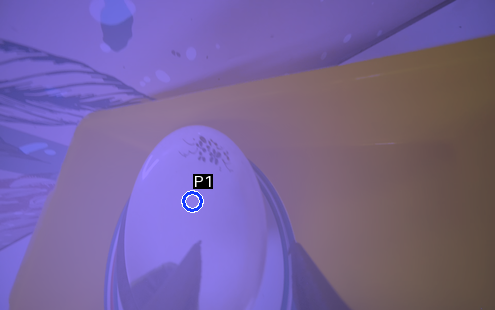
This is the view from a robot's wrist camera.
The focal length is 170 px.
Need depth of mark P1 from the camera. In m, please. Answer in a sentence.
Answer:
Relative to the camera, mark P1 sits at a depth of 0.150 m.
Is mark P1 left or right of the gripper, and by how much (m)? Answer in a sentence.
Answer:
For the fingers to line up with mark P1, the hand should shift 0.045 m left.
